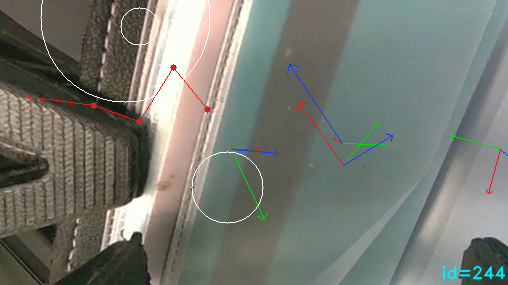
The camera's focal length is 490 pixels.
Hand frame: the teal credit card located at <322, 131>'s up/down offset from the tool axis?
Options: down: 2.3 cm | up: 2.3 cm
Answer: up: 2.3 cm
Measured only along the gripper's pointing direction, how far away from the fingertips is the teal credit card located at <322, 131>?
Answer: 1.3 cm
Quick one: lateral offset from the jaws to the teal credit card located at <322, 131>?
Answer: right: 0.3 cm
